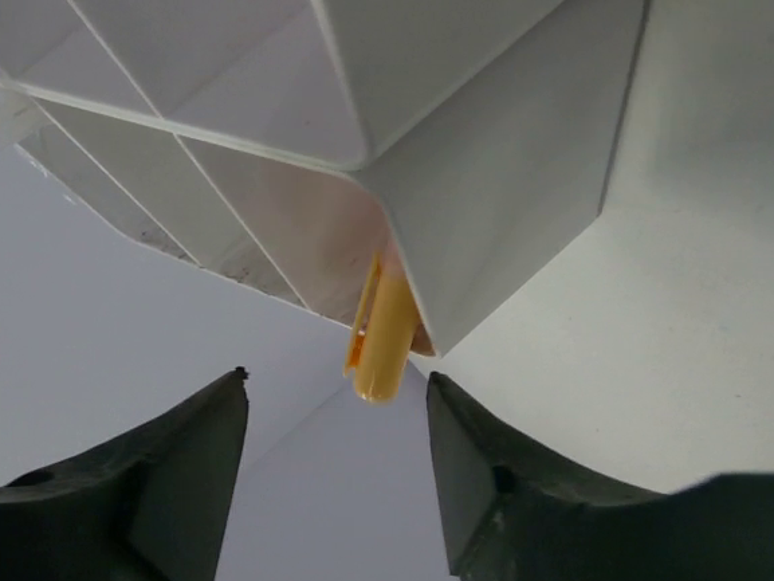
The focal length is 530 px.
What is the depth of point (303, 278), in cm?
17.5
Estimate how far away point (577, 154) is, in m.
0.131
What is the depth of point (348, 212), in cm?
16.6
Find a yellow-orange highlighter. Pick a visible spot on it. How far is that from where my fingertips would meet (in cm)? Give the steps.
Where the fingertips would meet: at (335, 386), depth ≈ 14.9 cm
Yellow-orange highlighter: at (381, 337), depth ≈ 15.4 cm
Ahead = object depth − fingertip depth = 15.4 − 14.9 = 0.5 cm
Right of the fingertips ≈ 1.3 cm
Down from the fingertips ≈ -1.3 cm
Total distance = √(ahead² + right² + down²) = √(0.5² + 1.3² + (-1.3)²) = 1.9 cm
